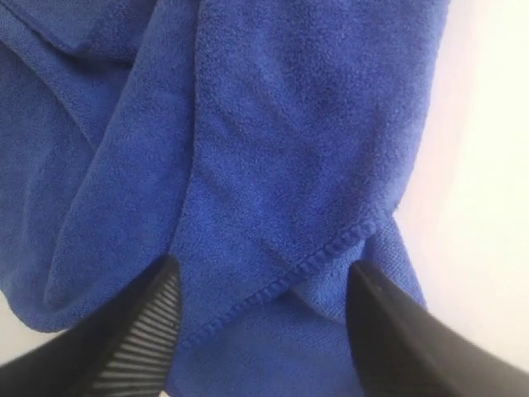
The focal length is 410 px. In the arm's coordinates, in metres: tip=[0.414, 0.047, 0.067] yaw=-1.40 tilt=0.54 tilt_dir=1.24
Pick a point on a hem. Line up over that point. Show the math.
Hem: at (331, 252)
Where the gripper would land: (311, 256)
Error right in the picture ≈ 0.008 m
Error up in the picture ≈ 0.003 m
Picture right, in the arm's axes = (cos(yaw), sin(yaw)) = (cos(-1.40), sin(-1.40)) = (0.170, -0.985)
Picture up, in the arm's axes = (-sin(yaw), cos(yaw)) = (0.985, 0.170)
Move = error right × picture right + error up × picture up = 0.008 × (0.170, -0.985) + 0.003 × (0.985, 0.170) = (0.004, -0.007) m
New position = tip + move = (0.414, 0.047) + (0.004, -0.007) = (0.418, 0.040) m
Length of the move = √(0.004² + (-0.007)²) = 0.008 m
Lined up already (within 0.02 m)? 0.008 < 0.02, so yes
